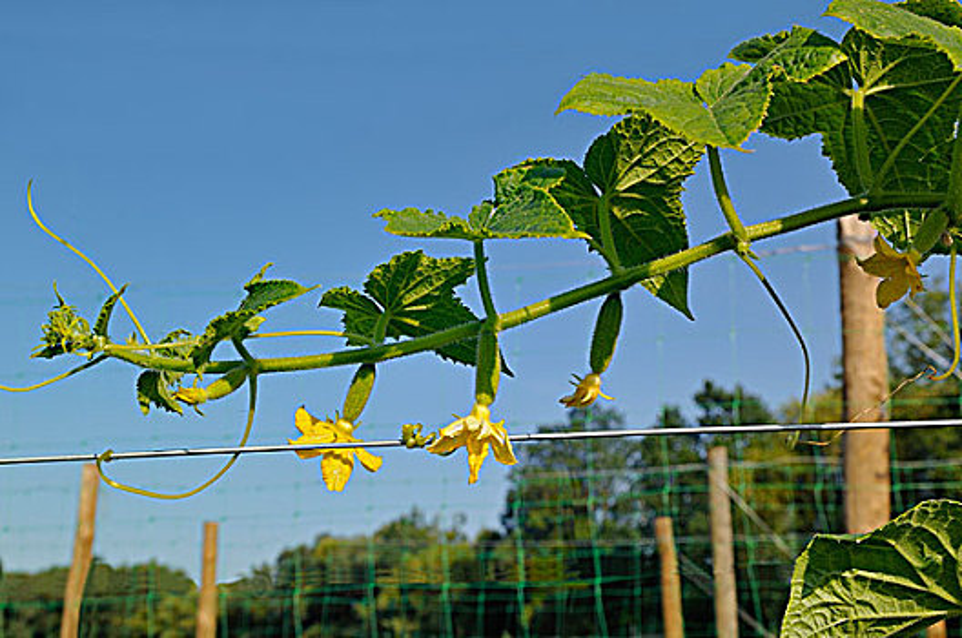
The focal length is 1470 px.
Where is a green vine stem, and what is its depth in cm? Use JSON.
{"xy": [556, 303], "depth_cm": 53.2}
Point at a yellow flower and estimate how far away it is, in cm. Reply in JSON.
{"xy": [332, 458], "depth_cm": 57.1}
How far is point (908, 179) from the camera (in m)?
0.63
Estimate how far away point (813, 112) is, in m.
0.61
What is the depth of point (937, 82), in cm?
59.3
